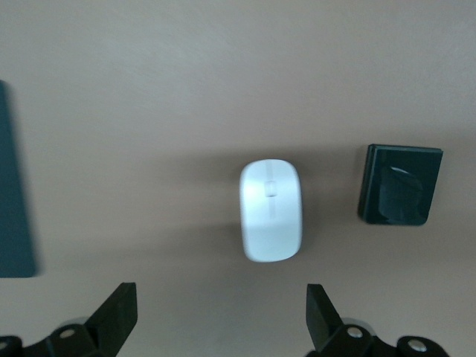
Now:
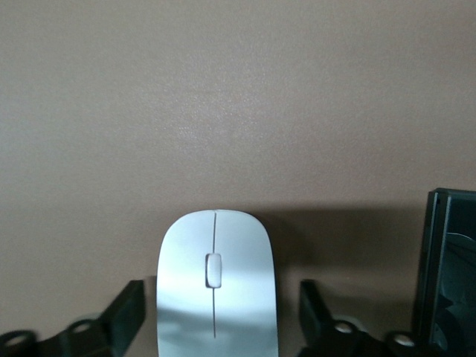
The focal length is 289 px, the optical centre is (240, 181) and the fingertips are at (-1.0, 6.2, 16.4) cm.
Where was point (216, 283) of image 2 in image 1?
[275, 194]
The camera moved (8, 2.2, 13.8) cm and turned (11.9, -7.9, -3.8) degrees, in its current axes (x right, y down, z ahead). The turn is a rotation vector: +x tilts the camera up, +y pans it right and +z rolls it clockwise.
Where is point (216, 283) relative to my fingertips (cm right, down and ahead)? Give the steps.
In image 1: (275, 194)
Lens distortion: small
Without the rotation = (275, 194) rotated by (-11.9, 7.9, 3.8) degrees = (315, 261)
Parallax in x = 315 − 216 = 99 px
Pixels from centre = 315 − 240 = 75 px
Depth = (focal length × move right − pixels from centre × move ahead) / parallax = (289 × 8 − 75 × 13.8) / 99 = (2312 − 1035) / 99 = 1277 / 99 = 12.9 cm
Right of the camera = (x − centre x) × depth / focal length = (216 − 240) × 12.9 / 289 = -1.1 cm
Down from the camera = (y − centre y) × depth / focal length = (283 − 181) × 12.9 / 289 = 4.6 cm
From the fingertips = (right, down, depth) − fingertips = (-1.1, 4.6, 12.9) − (-1.0, 6.2, 16.4) = (-0.1, -1.6, -3.5) cm
Is that point where the fingertips would close? no
